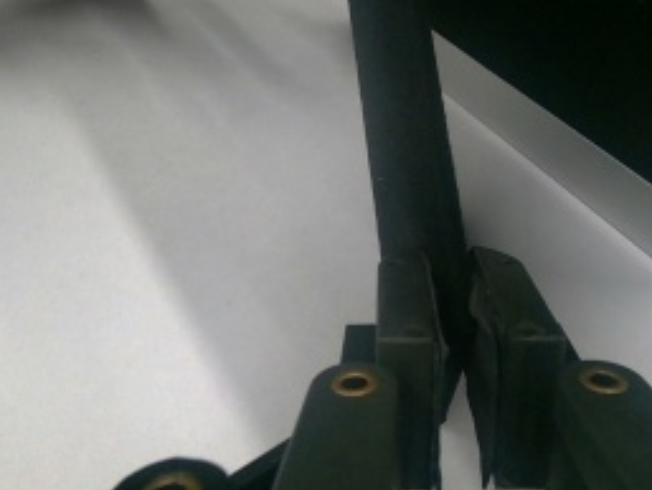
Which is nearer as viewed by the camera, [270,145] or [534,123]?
[534,123]

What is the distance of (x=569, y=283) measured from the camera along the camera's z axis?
0.137 meters

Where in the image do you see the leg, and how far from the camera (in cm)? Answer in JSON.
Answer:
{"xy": [402, 128], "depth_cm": 9.4}

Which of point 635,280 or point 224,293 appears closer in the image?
point 635,280

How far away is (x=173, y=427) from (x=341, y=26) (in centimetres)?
16.0

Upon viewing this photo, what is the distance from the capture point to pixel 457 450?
0.119m

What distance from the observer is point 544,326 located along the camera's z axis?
0.072 m

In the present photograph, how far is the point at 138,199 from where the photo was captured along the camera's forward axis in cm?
18.3

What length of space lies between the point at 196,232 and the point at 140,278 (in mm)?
20

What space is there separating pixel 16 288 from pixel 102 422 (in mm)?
55

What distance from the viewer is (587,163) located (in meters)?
0.139

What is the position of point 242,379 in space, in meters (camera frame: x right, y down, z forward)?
(-0.020, 0.033, 0.140)

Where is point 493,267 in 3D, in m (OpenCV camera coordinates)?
(0.028, 0.004, 0.090)

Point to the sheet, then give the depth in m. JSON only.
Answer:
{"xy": [92, 242], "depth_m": 0.175}

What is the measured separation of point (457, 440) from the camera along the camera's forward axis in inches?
4.73

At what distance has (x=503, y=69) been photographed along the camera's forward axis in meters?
0.151

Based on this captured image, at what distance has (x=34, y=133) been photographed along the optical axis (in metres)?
0.211

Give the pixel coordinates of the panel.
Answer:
[638,90]

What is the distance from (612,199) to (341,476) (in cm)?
11.7

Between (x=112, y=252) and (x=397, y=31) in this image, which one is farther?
(x=112, y=252)
